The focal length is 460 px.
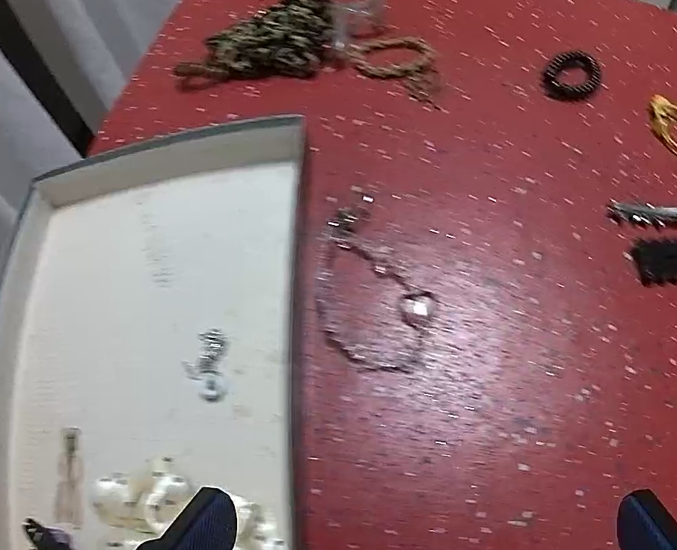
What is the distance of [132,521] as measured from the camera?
0.525ft

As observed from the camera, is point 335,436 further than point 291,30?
No

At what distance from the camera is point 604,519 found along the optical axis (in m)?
0.169

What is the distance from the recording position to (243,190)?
0.915 feet

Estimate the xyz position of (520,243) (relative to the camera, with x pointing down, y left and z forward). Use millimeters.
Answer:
(-20, -99, 242)

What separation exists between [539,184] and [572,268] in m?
0.060

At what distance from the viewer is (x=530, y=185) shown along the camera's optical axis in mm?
260

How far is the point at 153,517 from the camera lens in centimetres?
15.9

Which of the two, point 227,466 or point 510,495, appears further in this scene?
point 227,466

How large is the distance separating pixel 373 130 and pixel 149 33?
0.590m

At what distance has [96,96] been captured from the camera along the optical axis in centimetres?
57.1

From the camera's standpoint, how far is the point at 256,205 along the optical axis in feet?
0.893

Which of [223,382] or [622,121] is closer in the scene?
[223,382]

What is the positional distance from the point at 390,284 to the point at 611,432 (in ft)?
0.450

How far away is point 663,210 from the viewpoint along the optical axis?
0.233 meters

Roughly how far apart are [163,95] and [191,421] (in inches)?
10.68

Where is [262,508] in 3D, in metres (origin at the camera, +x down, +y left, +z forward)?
(0.106, 0.039, 0.194)
